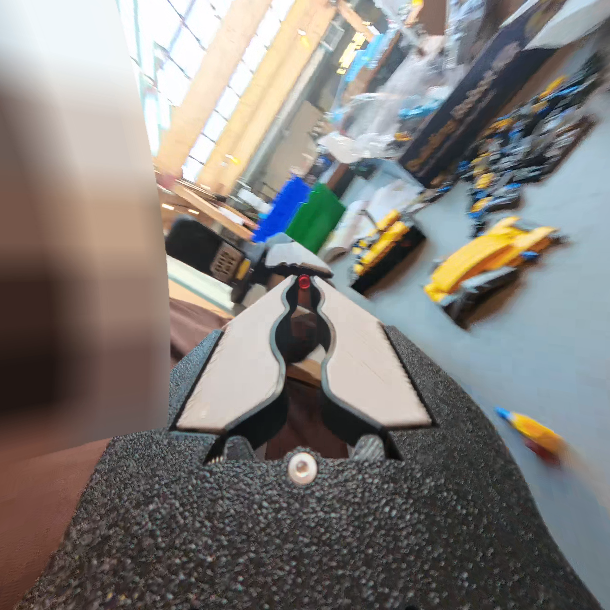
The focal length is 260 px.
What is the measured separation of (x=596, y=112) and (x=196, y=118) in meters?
5.719

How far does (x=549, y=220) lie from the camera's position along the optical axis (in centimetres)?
17.0

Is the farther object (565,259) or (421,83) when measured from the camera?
(421,83)

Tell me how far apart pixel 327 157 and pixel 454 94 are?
752 mm

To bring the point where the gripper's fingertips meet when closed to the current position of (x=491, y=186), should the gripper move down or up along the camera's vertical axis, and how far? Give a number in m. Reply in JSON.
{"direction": "up", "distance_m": 0.093}

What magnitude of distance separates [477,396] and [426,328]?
0.071m

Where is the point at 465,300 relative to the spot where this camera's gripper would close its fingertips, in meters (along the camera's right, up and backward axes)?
(0.110, -0.011, -0.022)

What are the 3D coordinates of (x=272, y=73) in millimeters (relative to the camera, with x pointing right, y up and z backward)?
(-605, 4260, -4710)

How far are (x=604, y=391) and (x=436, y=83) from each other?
2.070 feet

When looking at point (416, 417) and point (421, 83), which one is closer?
point (416, 417)

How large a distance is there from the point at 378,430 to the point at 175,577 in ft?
0.151

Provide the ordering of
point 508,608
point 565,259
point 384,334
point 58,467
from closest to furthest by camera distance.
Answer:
point 508,608 < point 384,334 < point 565,259 < point 58,467

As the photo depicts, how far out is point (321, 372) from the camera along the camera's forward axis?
3.07 inches

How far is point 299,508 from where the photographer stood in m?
0.046

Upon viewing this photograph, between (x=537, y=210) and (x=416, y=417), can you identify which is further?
(x=537, y=210)

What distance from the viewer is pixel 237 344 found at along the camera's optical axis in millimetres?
88

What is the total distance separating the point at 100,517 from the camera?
1.89 inches

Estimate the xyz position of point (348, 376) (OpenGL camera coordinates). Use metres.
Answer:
(0.013, -0.022, -0.077)

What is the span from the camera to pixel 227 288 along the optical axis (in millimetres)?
4240

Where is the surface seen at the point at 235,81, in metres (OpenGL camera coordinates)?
(-1.259, 4.066, -4.662)

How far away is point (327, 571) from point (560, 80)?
378 millimetres

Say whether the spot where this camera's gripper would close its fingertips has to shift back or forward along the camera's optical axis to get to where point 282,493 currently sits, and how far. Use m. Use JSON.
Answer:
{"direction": "back", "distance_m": 0.105}

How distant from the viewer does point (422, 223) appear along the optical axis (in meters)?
0.312

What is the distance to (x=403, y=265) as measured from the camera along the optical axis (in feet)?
0.969

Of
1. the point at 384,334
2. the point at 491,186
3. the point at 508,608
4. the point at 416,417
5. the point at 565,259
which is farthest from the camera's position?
the point at 491,186

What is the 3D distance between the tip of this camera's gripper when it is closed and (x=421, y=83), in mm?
597

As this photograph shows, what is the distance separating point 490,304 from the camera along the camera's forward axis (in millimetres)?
173
